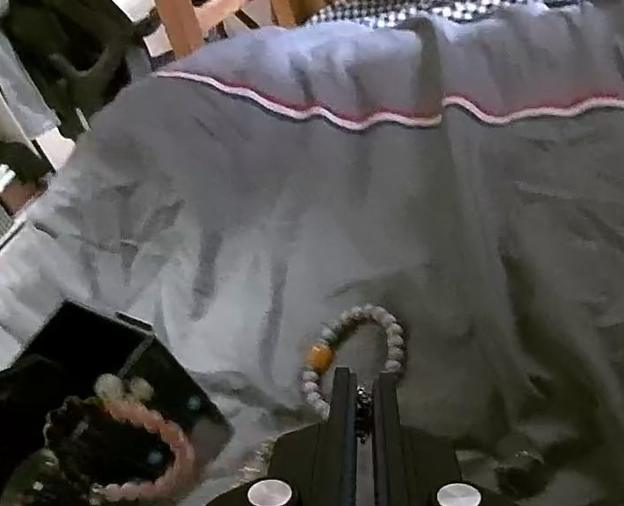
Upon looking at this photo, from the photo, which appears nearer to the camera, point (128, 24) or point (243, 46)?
point (243, 46)

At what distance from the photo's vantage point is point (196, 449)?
314 mm

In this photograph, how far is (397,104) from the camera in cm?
46.6

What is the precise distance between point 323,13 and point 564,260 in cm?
78.1

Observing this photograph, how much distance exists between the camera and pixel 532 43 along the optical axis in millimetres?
454

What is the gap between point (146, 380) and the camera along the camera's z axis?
296mm

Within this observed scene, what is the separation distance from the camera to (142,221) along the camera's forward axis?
43.2 centimetres

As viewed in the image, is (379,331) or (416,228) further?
(416,228)

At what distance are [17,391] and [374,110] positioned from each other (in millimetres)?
391

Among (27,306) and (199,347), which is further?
(27,306)

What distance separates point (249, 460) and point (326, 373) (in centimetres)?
6.9

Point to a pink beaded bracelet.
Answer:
(169, 457)

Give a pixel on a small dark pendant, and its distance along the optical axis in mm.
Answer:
[520,468], 221 mm

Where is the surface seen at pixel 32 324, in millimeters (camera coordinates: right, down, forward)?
(-238, 58, 413)

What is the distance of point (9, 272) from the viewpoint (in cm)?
43.5

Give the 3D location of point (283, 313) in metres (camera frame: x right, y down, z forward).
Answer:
(-0.019, 0.039, 0.355)

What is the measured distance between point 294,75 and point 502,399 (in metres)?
0.40

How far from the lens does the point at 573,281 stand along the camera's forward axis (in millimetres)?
262

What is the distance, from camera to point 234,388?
0.33 meters
